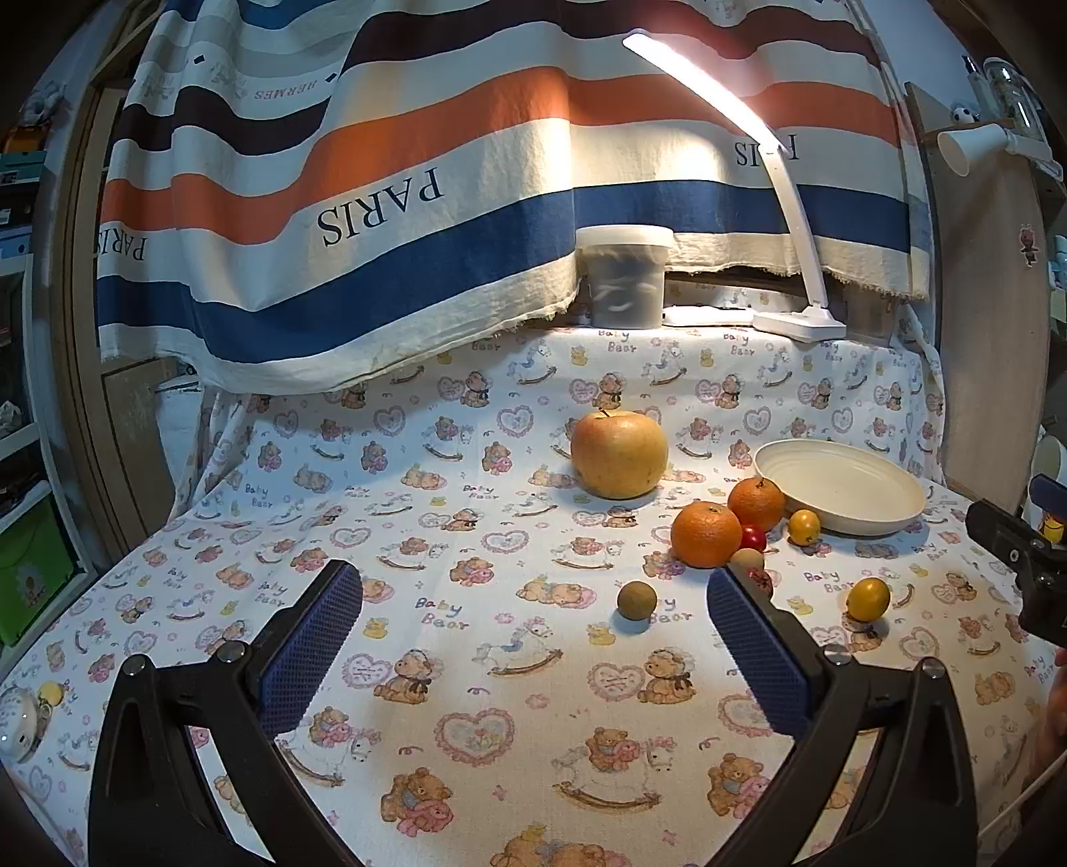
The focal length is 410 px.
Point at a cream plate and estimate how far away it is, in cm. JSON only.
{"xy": [842, 485], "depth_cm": 33.6}
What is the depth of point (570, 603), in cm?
23.7
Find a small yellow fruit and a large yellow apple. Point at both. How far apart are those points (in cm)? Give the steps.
Small yellow fruit: pixel (804, 525), depth: about 25.8 cm
Large yellow apple: pixel (619, 455), depth: about 33.1 cm
Gap in the image plane: about 14.6 cm
Depth gap = 33.1 - 25.8 = 7.3 cm
Distance = sqrt(gap in the image plane^2 + depth gap^2) = sqrt(14.6^2 + 7.3^2) = 16.3 cm
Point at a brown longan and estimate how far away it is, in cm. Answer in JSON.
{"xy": [634, 599], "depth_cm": 21.5}
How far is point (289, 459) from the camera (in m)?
0.407
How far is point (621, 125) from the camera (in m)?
0.356
